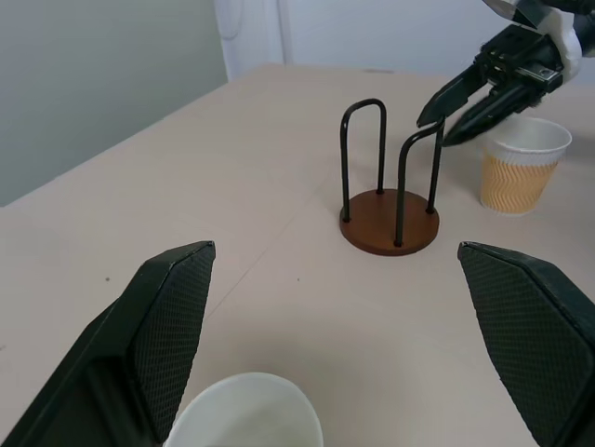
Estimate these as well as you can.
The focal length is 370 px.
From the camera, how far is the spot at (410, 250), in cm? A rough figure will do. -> The camera is 36 cm from the spot at (410, 250).
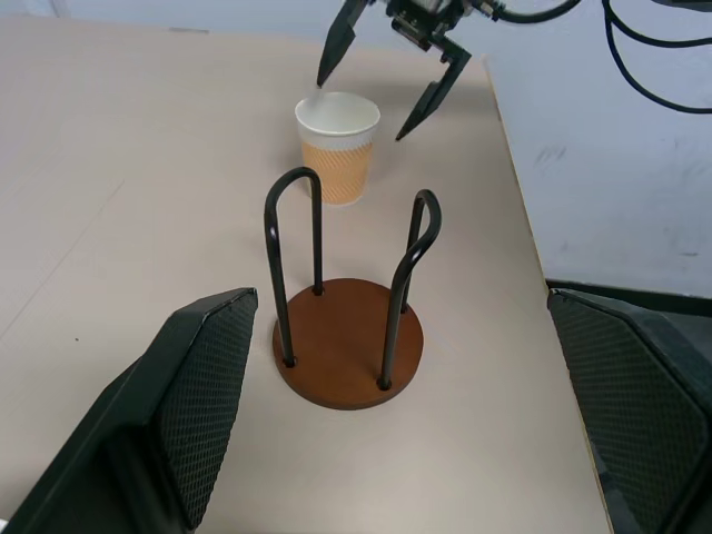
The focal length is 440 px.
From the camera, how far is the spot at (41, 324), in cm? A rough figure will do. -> The camera is 32 cm from the spot at (41, 324).
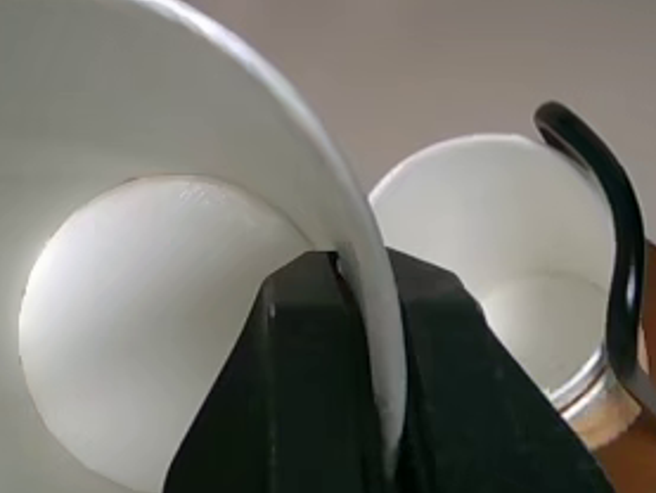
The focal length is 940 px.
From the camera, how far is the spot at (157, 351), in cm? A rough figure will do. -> The camera is 14 cm from the spot at (157, 351).
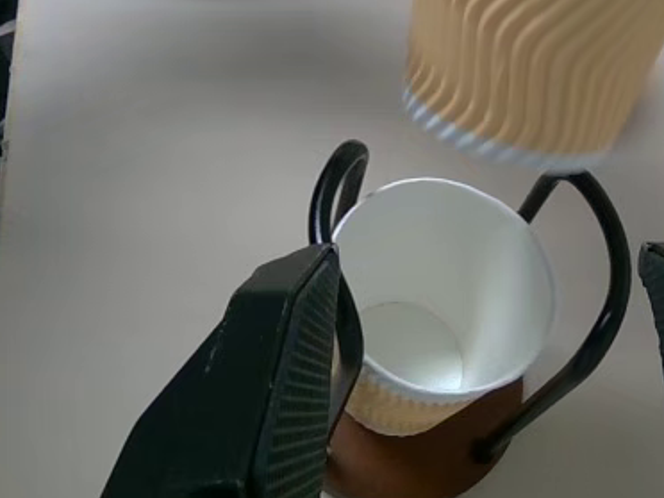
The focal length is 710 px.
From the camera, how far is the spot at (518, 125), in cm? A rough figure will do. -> The camera is 16 cm from the spot at (518, 125).
